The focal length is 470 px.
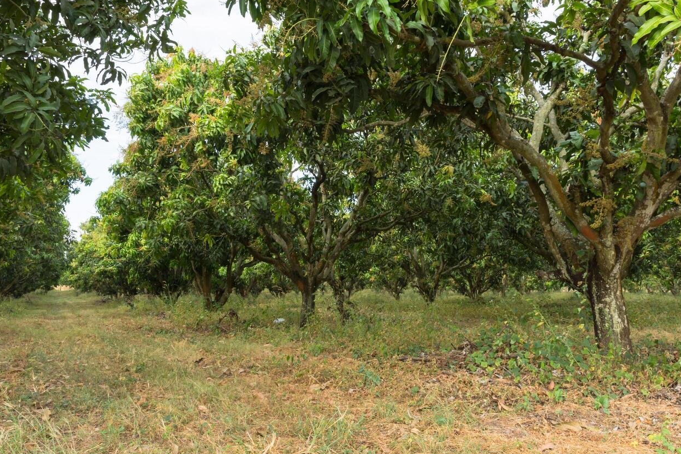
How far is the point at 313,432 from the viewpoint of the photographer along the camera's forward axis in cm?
432

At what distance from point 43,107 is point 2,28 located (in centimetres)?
194

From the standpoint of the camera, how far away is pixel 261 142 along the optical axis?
7.92 meters

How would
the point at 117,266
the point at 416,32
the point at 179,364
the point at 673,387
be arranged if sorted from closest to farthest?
the point at 416,32
the point at 673,387
the point at 179,364
the point at 117,266

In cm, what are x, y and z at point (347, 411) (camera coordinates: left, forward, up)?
(-8, 495, -195)

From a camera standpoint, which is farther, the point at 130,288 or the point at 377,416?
the point at 130,288

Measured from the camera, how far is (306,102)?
483 centimetres

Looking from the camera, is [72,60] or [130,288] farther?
[130,288]

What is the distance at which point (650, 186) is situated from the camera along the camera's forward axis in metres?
5.92

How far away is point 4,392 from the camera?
5496 millimetres

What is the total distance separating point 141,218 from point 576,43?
9.66 metres

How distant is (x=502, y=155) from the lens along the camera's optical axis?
9693 mm

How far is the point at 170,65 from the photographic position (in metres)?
11.1

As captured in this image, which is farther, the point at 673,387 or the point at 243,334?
the point at 243,334

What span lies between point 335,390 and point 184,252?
10.6 metres

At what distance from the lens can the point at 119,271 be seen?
22827mm

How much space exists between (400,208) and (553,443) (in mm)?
7415

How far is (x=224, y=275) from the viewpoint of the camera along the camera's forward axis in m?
20.5

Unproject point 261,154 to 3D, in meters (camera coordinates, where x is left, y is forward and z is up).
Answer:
(1.37, 8.17, 1.26)

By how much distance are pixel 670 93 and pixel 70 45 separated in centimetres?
688

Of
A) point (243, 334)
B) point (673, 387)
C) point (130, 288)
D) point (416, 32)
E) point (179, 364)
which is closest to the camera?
point (416, 32)

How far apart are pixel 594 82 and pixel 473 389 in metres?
5.20

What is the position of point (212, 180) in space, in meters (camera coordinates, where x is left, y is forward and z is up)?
(2.81, 10.40, 1.02)
